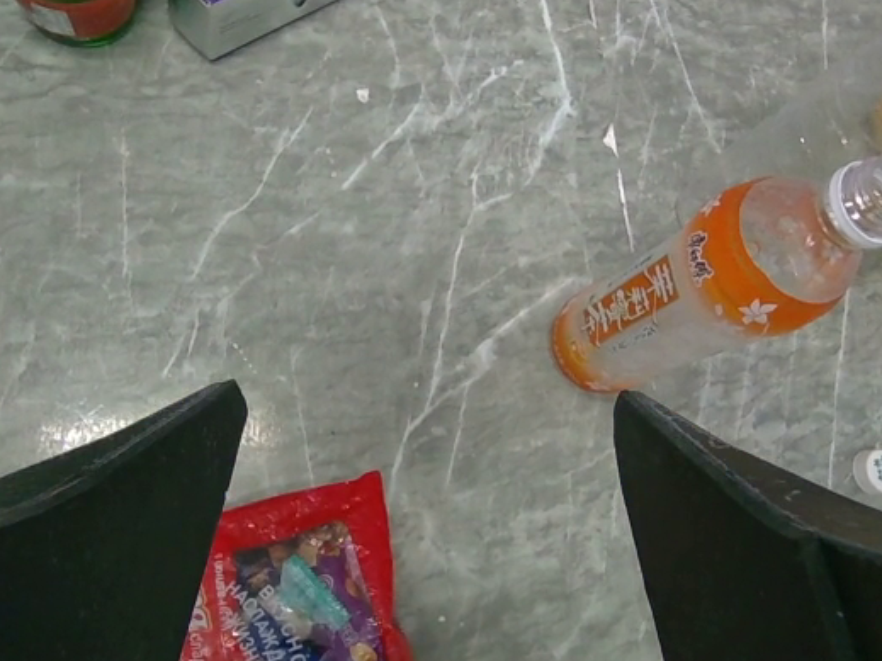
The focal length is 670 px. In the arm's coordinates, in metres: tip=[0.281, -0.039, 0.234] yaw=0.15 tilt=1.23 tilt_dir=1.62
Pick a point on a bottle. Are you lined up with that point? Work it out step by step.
Bottle: pixel (765, 260)
Going straight down, the gripper lands at: (323, 482)
Gap right in the picture ≈ 0.140 m
Gap up in the picture ≈ 0.073 m
Picture right, in the arm's axes = (cos(yaw), sin(yaw)) = (cos(0.15), sin(0.15)) = (0.989, 0.149)
Picture up, in the arm's axes = (-sin(yaw), cos(yaw)) = (-0.149, 0.989)
Move = gap right · picture right + gap up · picture up = 0.140 · (0.989, 0.149) + 0.073 · (-0.149, 0.989) = (0.128, 0.093) m
Goal = tip + move = (0.281, -0.039) + (0.128, 0.093) = (0.409, 0.054) m
Length of the move = √(0.128² + 0.093²) = 0.158 m
Lined up (within 0.02 m)? 0.158 ≥ 0.02, so no
